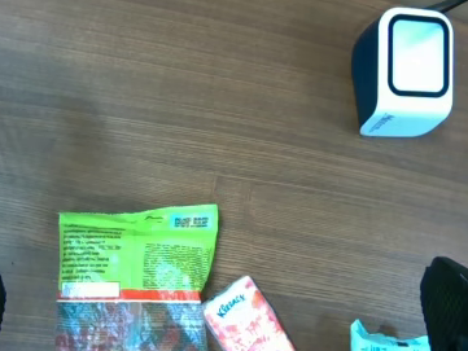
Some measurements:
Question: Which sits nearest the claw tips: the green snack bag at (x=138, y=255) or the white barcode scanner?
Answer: The green snack bag

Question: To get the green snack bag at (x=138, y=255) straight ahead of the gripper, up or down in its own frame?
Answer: Down

